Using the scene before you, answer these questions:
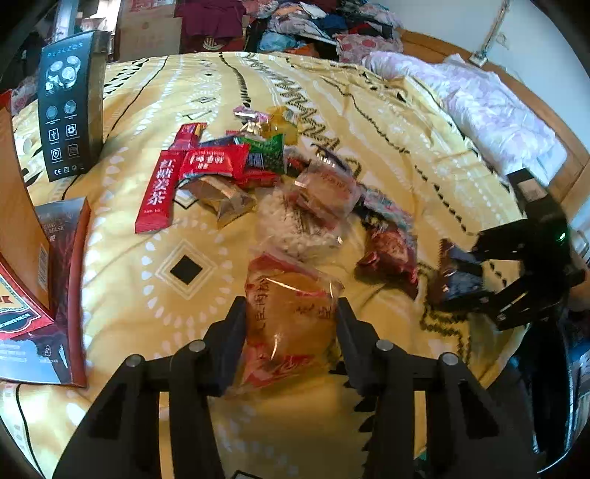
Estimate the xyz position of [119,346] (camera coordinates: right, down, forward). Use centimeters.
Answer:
(-11.6, 6.7, 10.6)

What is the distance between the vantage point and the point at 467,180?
40.1cm

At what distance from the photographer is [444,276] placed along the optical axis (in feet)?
0.593

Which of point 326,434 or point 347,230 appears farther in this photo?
point 347,230

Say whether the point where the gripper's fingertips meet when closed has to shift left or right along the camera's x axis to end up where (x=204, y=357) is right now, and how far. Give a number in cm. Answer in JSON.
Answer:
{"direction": "left", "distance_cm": 3.2}

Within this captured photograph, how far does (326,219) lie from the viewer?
0.199 meters

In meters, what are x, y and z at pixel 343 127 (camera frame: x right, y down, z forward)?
(0.101, -0.244, 0.416)

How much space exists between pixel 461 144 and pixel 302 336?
0.686 metres

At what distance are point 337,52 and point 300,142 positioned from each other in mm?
1175

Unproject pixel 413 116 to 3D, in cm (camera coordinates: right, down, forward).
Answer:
(36.5, -39.7, 54.3)

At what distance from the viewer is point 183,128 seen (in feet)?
0.815

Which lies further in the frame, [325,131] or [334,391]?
[325,131]

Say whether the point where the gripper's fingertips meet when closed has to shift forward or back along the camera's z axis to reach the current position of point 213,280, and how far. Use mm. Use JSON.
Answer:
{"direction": "forward", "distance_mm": 28}

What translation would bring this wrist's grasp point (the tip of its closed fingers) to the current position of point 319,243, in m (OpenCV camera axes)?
(0.022, -0.036, 0.060)

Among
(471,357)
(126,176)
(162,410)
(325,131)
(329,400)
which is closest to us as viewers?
(162,410)

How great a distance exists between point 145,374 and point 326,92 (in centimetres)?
71.9

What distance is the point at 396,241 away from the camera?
0.206 meters

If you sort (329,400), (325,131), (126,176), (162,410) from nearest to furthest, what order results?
(162,410) → (329,400) → (126,176) → (325,131)

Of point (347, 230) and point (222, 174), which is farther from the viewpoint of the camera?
point (347, 230)

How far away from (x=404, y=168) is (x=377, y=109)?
0.323 meters

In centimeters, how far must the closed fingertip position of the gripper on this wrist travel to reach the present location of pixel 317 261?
7.1

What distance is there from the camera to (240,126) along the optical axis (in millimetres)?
315

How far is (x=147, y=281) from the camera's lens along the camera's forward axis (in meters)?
0.140

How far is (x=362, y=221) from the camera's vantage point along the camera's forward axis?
0.246 metres

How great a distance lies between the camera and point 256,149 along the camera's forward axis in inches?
9.05

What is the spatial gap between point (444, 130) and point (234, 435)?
2.475 feet

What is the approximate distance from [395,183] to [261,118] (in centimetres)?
24.1
